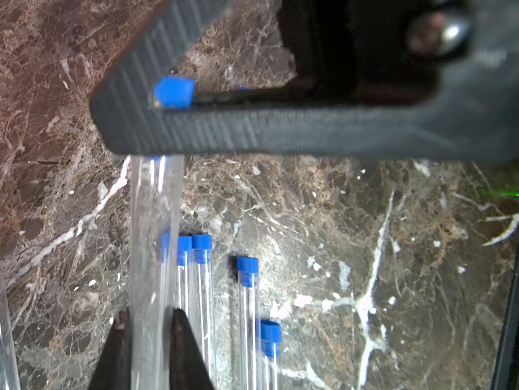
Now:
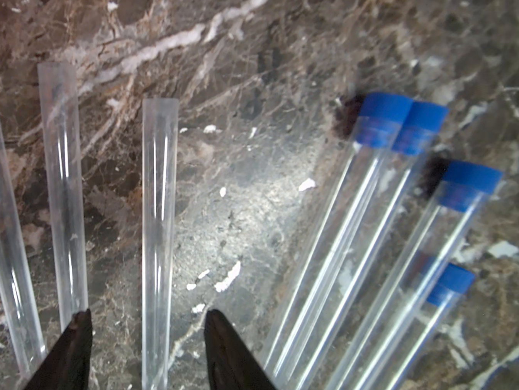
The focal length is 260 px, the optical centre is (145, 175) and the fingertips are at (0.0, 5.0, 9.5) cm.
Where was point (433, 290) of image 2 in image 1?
[265, 346]
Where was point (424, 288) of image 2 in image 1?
[261, 347]
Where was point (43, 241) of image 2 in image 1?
out of view
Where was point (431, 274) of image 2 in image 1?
[259, 334]
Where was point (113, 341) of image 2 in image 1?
out of view
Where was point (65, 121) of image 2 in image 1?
[0, 307]
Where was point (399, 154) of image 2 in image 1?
[200, 265]
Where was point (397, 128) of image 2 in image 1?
[191, 252]
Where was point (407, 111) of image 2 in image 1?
[191, 242]
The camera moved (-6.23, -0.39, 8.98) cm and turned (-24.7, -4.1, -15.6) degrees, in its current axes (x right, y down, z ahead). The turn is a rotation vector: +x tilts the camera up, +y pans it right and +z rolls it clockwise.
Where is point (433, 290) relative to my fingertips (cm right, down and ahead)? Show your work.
In image 1: (265, 346)
Lens distortion: small
With the camera's turn undone = (265, 346) rotated by (24.7, 4.1, 15.6) degrees = (235, 241)
Shift in x = 235 − 433 = -198 px
Pixels from centre = 235 − 145 = 90 px
Depth = (focal length × move right − pixels from centre × move ahead) / shift = (260 × (-6.23) − 90 × 8.98) / (-198) = (-1619.8 − 808.2) / (-198) = -2428 / (-198) = 12.3 cm
Right of the camera ≈ 13.7 cm
Down from the camera ≈ 5.1 cm
Offset = (right, down, depth) − fingertips = (13.7, 5.1, 12.3) − (0.0, 5.0, 9.5) = (13.7, 0.1, 2.8) cm
Is that point where the fingertips would close? no
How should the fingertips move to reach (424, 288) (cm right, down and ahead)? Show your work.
In image 1: (261, 347)
Lens distortion: small
With the camera's turn undone = (261, 347) rotated by (24.7, 4.1, 15.6) degrees = (231, 241)
Shift in x = 231 − 424 = -193 px
Pixels from centre = 231 − 145 = 86 px
Depth = (focal length × move right − pixels from centre × move ahead) / shift = (260 × (-6.23) − 86 × 8.98) / (-193) = (-1619.8 − 772.28) / (-193) = -2392.08 / (-193) = 12.4 cm
Right of the camera ≈ 13.4 cm
Down from the camera ≈ 5.1 cm
Offset = (right, down, depth) − fingertips = (13.4, 5.1, 12.4) − (0.0, 5.0, 9.5) = (13.4, 0.1, 2.9) cm
Is that point where the fingertips would close? no
